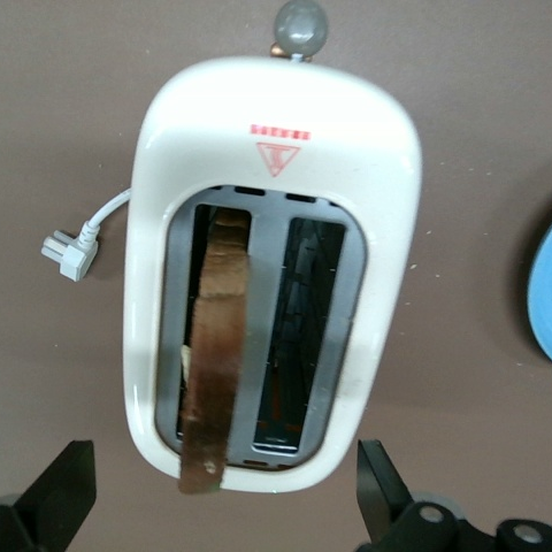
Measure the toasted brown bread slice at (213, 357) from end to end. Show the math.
Physical size: about 12.2 cm
Opposite edges: (192, 494), (235, 217)
Size in pixels = sqrt((235 - 192)^2 + (494 - 217)^2) = 280 px
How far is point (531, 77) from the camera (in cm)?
31.3
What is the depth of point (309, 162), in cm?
18.1
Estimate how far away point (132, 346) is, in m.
0.217
